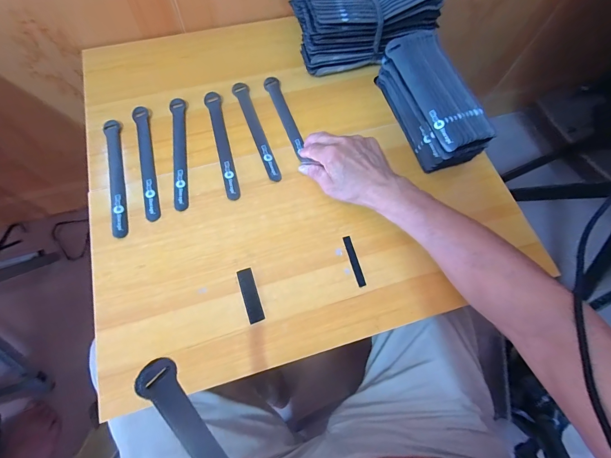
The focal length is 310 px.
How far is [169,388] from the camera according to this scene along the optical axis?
229 millimetres

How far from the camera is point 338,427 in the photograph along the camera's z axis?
0.436 m

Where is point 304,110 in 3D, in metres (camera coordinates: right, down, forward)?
(-0.003, -0.196, 0.517)

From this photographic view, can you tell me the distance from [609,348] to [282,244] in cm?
34.0

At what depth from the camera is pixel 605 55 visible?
3.473 ft

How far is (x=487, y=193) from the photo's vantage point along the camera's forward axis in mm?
478

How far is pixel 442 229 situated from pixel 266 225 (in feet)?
0.737

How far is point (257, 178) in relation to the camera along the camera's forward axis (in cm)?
46.4

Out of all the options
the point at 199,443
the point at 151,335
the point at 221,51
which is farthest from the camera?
the point at 221,51

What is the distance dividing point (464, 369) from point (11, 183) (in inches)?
43.67

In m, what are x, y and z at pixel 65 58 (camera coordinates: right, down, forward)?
(-0.436, -0.309, 0.558)

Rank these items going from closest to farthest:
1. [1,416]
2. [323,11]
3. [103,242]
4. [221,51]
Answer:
[103,242]
[323,11]
[221,51]
[1,416]

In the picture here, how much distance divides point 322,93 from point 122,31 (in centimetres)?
36.3

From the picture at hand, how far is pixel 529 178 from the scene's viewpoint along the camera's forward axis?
46.07 inches

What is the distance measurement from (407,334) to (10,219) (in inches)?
43.62

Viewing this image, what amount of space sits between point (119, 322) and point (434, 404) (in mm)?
423

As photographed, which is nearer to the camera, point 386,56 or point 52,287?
point 386,56

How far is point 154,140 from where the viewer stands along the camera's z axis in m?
0.482

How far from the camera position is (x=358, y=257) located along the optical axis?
1.389 feet

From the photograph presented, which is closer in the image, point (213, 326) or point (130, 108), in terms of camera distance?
point (213, 326)

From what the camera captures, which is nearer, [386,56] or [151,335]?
[151,335]

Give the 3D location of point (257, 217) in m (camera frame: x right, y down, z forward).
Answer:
(-0.069, -0.017, 0.439)

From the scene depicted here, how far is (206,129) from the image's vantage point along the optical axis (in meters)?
0.493
